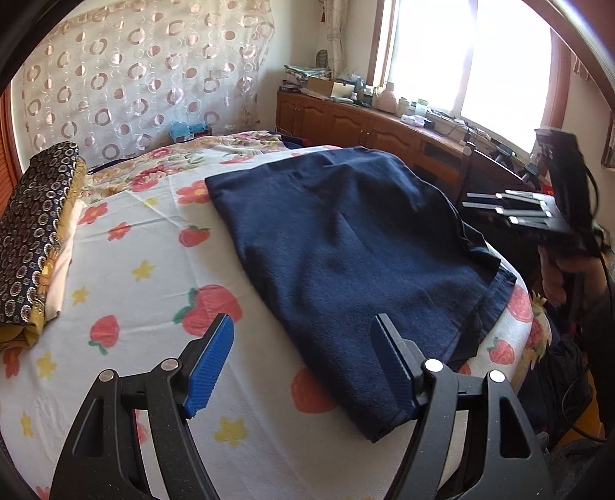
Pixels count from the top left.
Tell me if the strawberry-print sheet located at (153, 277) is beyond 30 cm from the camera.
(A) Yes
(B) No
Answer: (B) No
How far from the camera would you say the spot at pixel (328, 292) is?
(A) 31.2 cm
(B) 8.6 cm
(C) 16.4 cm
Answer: (C) 16.4 cm
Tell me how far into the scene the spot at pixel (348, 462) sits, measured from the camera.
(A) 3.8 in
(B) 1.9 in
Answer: (A) 3.8 in
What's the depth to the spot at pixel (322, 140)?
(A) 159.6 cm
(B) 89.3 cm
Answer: (A) 159.6 cm
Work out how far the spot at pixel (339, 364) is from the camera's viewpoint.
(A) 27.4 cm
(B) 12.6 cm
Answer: (B) 12.6 cm
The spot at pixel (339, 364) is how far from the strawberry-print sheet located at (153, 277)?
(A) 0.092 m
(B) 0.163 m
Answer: (B) 0.163 m
